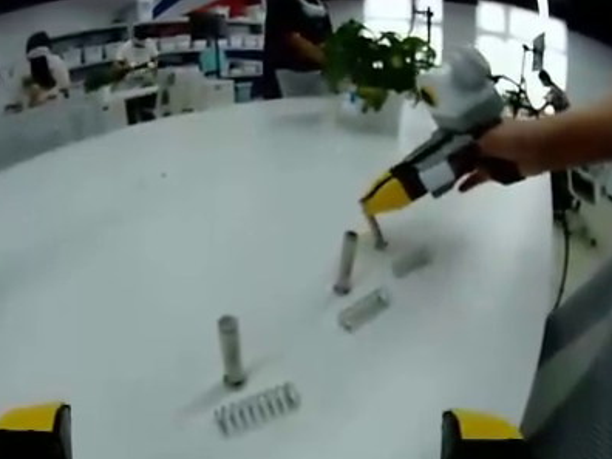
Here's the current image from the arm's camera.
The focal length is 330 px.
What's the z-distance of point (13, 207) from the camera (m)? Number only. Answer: 0.431
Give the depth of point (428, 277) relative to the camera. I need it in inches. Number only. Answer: 12.4
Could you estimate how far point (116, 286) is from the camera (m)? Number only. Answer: 0.273
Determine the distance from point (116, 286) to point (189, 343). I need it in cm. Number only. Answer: 11.1
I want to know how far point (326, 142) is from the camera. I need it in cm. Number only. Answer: 75.6
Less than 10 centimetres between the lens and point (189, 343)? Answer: No
